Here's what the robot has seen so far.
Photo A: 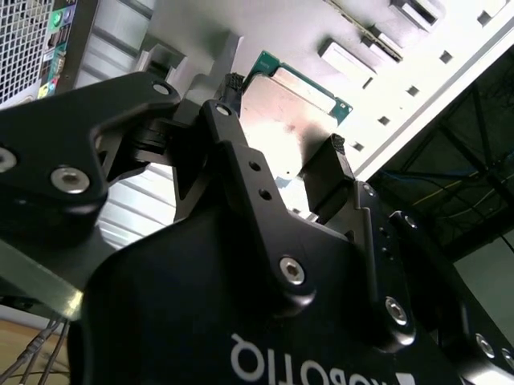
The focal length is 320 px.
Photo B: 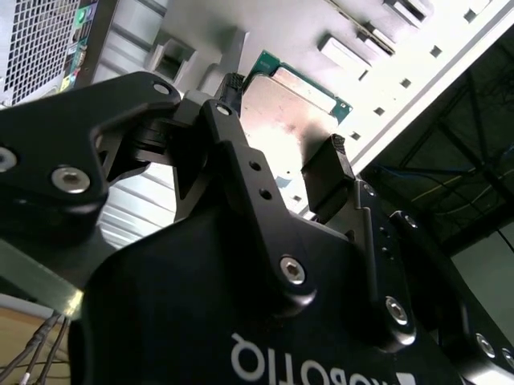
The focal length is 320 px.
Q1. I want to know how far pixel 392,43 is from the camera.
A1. Pixel 392,43 sits 32.0 cm from the camera.

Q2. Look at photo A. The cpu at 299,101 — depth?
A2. The camera's distance to the cpu at 299,101 comes out to 14.7 cm.

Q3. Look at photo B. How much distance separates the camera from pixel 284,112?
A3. Measured from the camera, pixel 284,112 is 14.8 cm away.

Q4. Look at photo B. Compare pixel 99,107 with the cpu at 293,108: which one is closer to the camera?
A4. Pixel 99,107 and the cpu at 293,108 differ in depth, and the closer of them is pixel 99,107.

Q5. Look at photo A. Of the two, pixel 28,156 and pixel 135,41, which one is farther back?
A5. Between pixel 28,156 and pixel 135,41, the object deeper in the scene is pixel 135,41.

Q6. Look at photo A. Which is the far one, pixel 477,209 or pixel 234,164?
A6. Ranking pixel 477,209 and pixel 234,164 by depth, the farther comes out as pixel 477,209.

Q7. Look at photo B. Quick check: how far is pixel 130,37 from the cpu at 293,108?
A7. The distance of pixel 130,37 from the cpu at 293,108 is about 25.3 cm.

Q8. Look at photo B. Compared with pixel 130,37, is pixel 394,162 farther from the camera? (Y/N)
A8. Y

